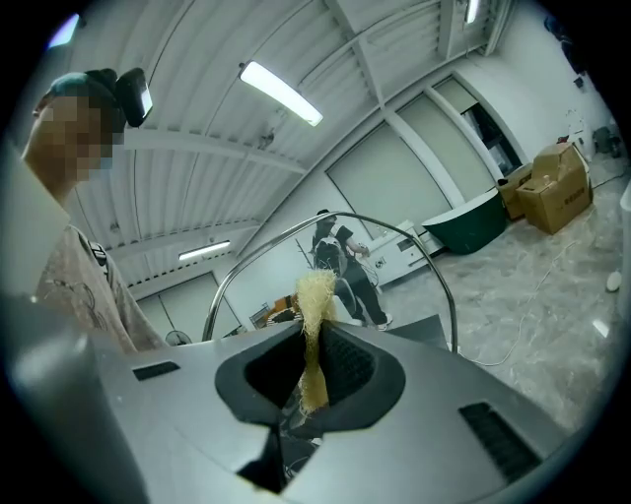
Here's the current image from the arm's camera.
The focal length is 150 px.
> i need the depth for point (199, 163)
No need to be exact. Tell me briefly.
The range from the camera to point (199, 163) is 148 centimetres.
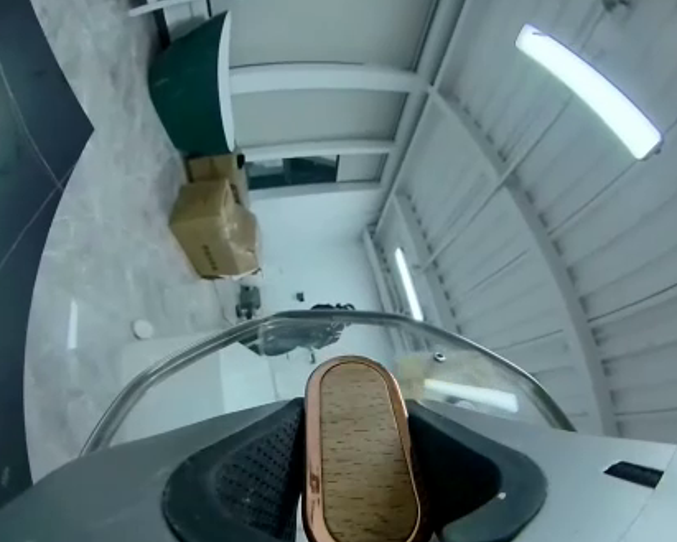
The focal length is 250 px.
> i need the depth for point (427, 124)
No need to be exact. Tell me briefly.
The range from the camera to point (427, 124) is 279 centimetres.
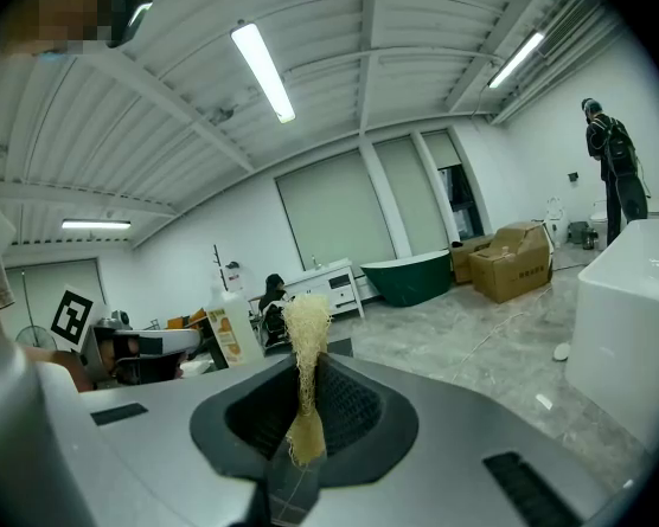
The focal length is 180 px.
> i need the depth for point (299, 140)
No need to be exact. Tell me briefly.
The range from the camera to point (299, 140) is 259 centimetres.
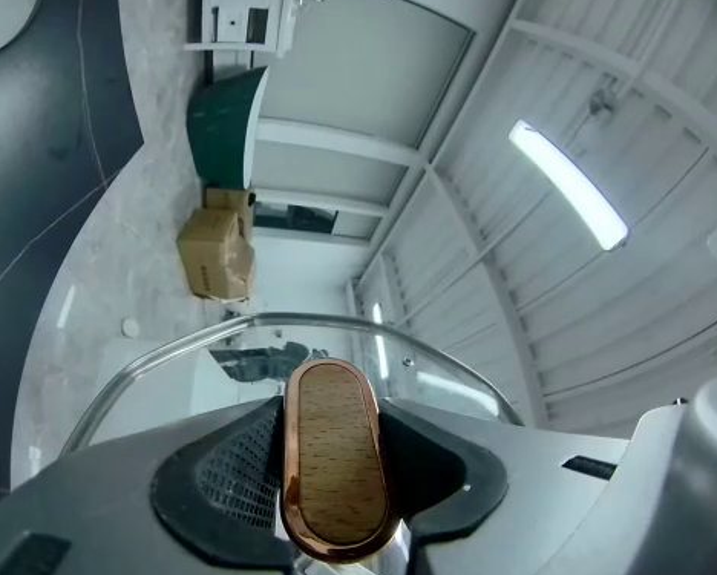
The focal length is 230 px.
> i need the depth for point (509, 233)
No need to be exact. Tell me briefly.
The range from the camera to point (509, 233) is 187 centimetres.
